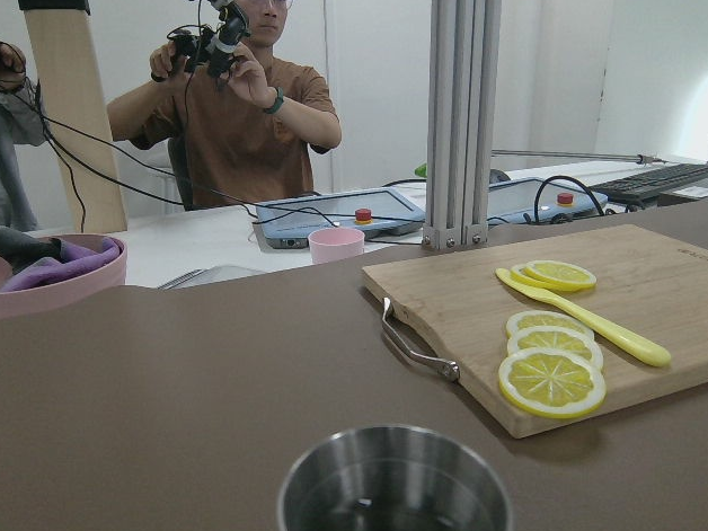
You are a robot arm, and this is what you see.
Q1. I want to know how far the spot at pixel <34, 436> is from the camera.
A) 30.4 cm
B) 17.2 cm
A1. A)

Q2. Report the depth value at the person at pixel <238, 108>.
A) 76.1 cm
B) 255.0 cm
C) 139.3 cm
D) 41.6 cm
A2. C)

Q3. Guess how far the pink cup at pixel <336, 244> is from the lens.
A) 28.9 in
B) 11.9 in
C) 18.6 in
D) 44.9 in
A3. A)

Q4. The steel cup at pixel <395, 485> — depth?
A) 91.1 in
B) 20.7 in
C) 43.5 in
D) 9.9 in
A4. D)

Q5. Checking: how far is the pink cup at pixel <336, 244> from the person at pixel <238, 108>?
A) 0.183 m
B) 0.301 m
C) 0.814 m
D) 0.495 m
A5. C)

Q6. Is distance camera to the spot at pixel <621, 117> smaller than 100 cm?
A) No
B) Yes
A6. A)

